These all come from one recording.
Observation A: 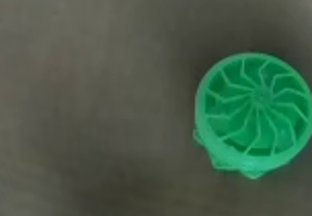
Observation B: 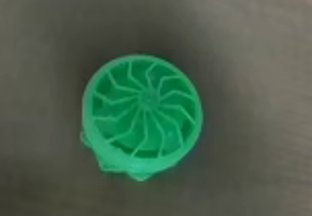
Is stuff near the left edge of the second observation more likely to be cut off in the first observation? No
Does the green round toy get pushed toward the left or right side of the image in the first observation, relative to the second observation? Right
